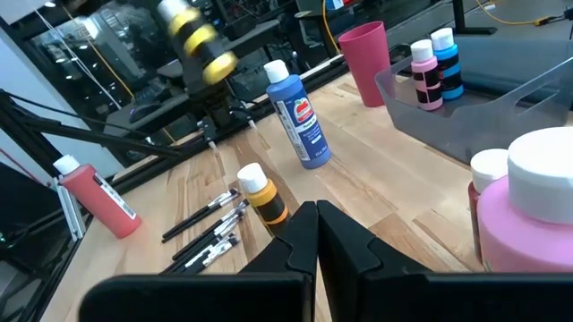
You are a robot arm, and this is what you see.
**Question:** Is the spot at pixel <538, 17> or is the spot at pixel <454, 219> the farther one from the camera?
**Answer:** the spot at pixel <538, 17>

**Question:** Is the spot at pixel <241, 146> or is the spot at pixel <548, 22> the farther one from the camera?
**Answer:** the spot at pixel <548, 22>

**Question:** Is the spot at pixel <269, 231> or is the spot at pixel <267, 133> the farther one from the camera?
**Answer:** the spot at pixel <267, 133>

**Question:** Quick sanity check: the spot at pixel <287, 199> more than 0.23 metres out from the camera?
**Answer:** yep

